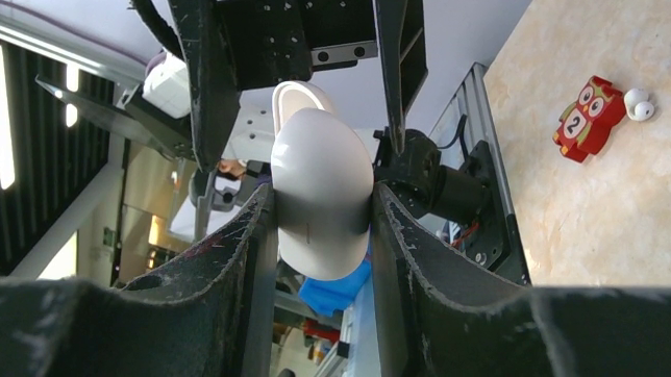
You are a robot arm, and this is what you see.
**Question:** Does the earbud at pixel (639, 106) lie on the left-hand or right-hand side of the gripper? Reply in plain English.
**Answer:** Compared with the jaws, the earbud at pixel (639, 106) is off to the right.

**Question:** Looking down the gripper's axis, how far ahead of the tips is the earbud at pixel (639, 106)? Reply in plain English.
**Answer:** Depth-wise, along the approach, the earbud at pixel (639, 106) lies in front of the fingers by 15.6 centimetres.

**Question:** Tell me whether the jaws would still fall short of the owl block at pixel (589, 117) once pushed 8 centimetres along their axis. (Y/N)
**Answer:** Y.

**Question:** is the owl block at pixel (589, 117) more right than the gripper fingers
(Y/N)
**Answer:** Y.

